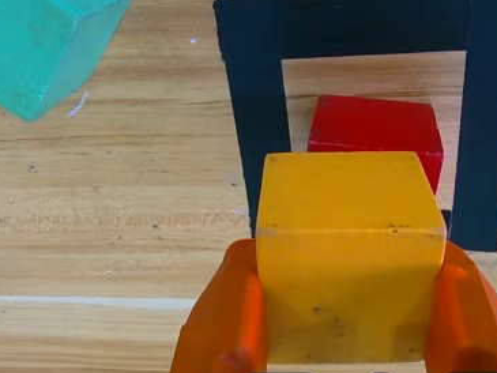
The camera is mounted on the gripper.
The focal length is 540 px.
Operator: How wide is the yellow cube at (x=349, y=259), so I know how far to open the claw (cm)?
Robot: For the yellow cube at (x=349, y=259), the width is 4.2 cm.
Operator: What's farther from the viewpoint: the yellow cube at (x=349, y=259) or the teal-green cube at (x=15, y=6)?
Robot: Between the yellow cube at (x=349, y=259) and the teal-green cube at (x=15, y=6), the one lying at greater depth is the teal-green cube.
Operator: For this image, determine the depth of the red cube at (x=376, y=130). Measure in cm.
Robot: In this image, the depth of the red cube at (x=376, y=130) is roughly 16.8 cm.
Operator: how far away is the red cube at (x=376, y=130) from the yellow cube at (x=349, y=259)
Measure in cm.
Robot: The direct distance between the yellow cube at (x=349, y=259) and the red cube at (x=376, y=130) works out to 6.3 cm.
